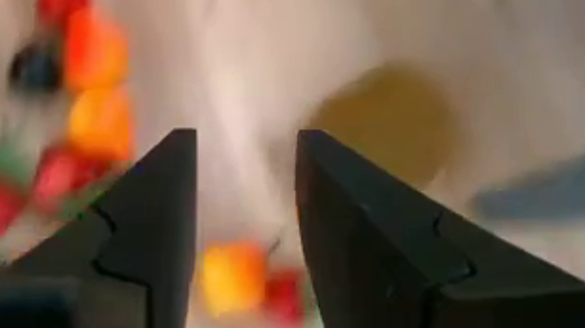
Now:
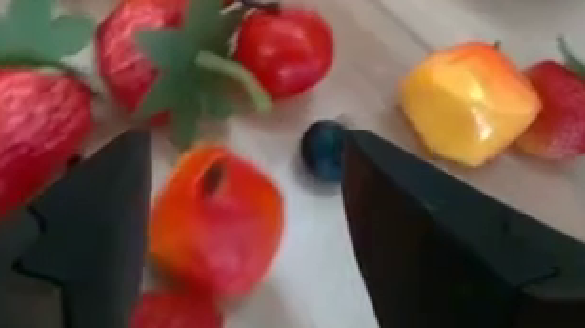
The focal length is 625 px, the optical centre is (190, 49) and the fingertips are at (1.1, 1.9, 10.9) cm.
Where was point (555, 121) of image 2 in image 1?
[275, 298]
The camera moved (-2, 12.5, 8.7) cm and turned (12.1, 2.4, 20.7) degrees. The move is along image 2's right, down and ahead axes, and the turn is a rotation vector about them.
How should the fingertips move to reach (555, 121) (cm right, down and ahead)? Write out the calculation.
Same point in image 1: (275, 298)
Lens distortion: small
Corrected for the turn = (275, 298) rotated by (-12.1, -2.4, -20.7) degrees = (373, 413)
Shift in y = 413 - 121 = 292 px
Pixels from centre = 413 - 49 = 364 px
Depth = (focal length * move down - pixels from centre * move ahead) / shift = (625 * 12.5 - 364 * 8.7) / 292 = (7812.5 - 3166.8) / 292 = 4645.7 / 292 = 15.9 cm
Right of the camera = (x - centre x) * depth / focal length = (555 - 190) * 15.9 / 625 = 9.3 cm
Down from the camera = (y - centre y) * depth / focal length = (121 - 49) * 15.9 / 625 = 1.8 cm
Offset = (right, down, depth) - fingertips = (9.3, 1.8, 15.9) - (1.1, 1.9, 10.9) = (8.2, -0.1, 5.0) cm
Would closing now pinch that exact spot? no
